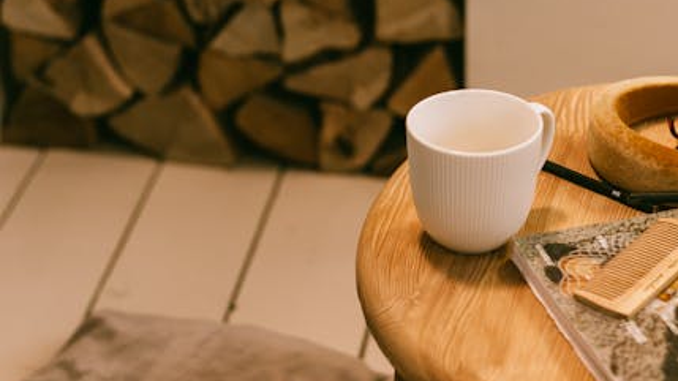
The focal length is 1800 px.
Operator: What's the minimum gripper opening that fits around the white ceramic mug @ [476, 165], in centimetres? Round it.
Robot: 9 cm
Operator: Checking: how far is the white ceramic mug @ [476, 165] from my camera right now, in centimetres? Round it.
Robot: 114 cm
